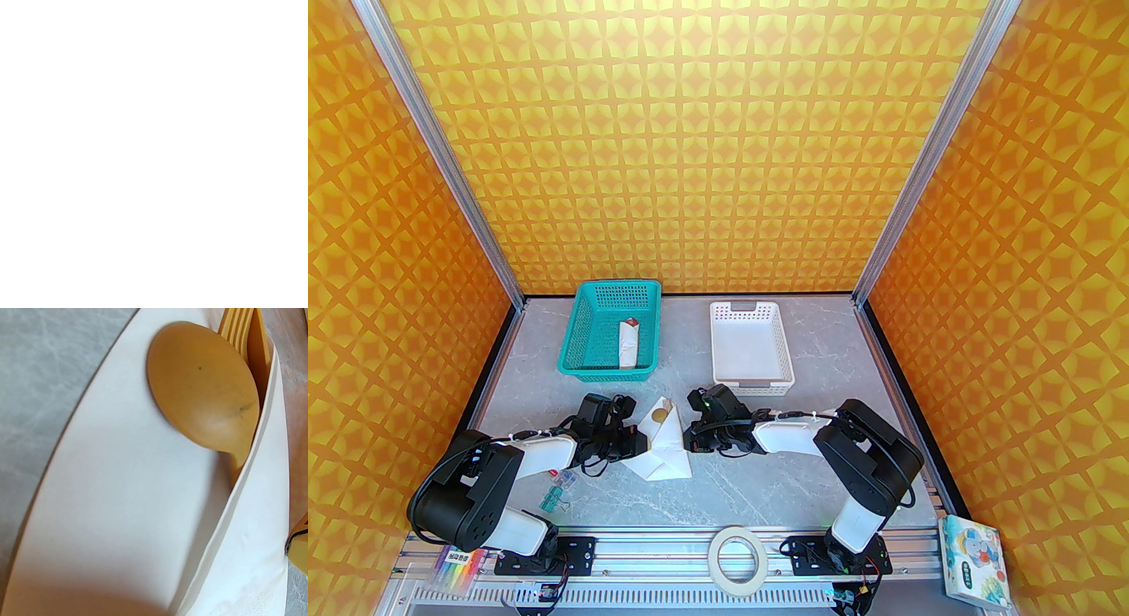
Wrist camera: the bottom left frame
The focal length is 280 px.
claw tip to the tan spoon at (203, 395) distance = 3.0 in
